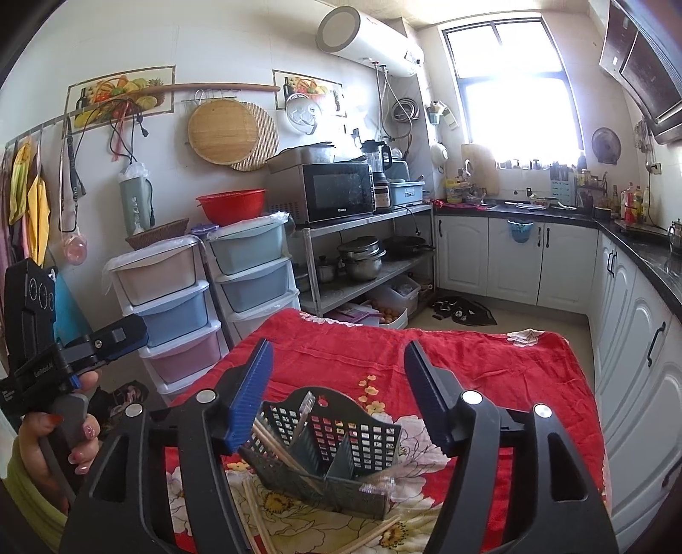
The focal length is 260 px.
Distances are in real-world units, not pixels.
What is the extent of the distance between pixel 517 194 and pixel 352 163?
154.1 centimetres

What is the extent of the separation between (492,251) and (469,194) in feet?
1.90

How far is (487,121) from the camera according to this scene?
173.6cm

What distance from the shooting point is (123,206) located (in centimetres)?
78.0

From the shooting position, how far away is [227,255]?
0.88 meters

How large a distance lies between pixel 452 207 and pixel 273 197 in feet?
4.03

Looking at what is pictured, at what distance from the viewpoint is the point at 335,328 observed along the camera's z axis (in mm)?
674

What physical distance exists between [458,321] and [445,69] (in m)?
2.29

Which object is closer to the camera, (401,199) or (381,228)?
(401,199)

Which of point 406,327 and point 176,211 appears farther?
point 406,327

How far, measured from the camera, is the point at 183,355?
0.80m

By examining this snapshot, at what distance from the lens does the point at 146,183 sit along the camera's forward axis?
826 mm

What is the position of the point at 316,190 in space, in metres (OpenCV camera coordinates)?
(-0.096, -0.387, 1.072)

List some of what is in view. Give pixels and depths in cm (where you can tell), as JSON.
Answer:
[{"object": "dark perforated utensil basket", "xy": [341, 439]}, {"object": "red bowl", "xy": [232, 205], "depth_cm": 89.0}, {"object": "microwave", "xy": [337, 192], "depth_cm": 114.1}]

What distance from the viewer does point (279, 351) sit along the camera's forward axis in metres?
0.60

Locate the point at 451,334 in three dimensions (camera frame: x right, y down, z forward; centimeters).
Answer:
(26.8, 12.7, 57.1)

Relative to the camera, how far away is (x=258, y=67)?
107.5cm

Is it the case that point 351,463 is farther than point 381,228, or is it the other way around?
point 381,228
